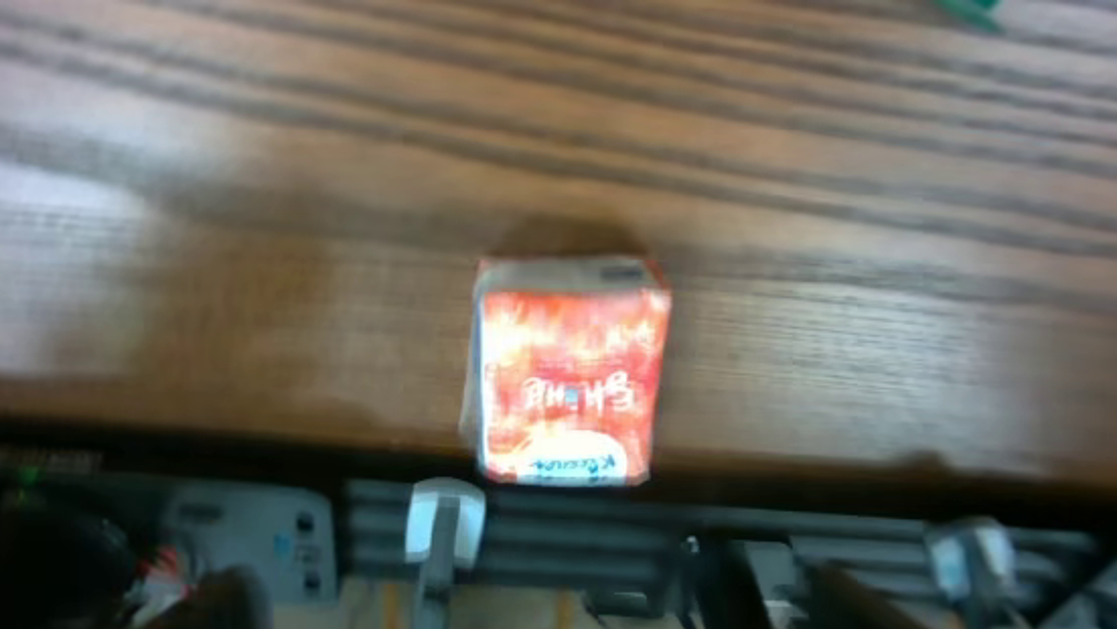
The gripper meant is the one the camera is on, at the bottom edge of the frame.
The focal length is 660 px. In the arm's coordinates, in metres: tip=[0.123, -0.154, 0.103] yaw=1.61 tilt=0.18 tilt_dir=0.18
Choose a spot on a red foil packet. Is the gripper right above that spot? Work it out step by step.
Red foil packet: at (570, 313)
Where the gripper would land: (522, 235)
Gap right in the picture ≈ 0.013 m
Gap up in the picture ≈ -0.011 m
Picture right, in the arm's axes = (cos(yaw), sin(yaw)) = (cos(1.61), sin(1.61)) = (-0.039, 0.999)
Picture up, in the arm's axes = (-sin(yaw), cos(yaw)) = (-0.999, -0.039)
Move = gap right * picture right + gap up * picture up = 0.013 * (-0.039, 0.999) + (-0.011) * (-0.999, -0.039) = (0.010, 0.013) m
Target = tip + move = (0.123, -0.154) + (0.010, 0.013) = (0.133, -0.141) m
Distance to move = sqrt(0.010^2 + 0.013^2) = 0.016 m
Lined up (within 0.02 m)? 0.016 < 0.02, so yes
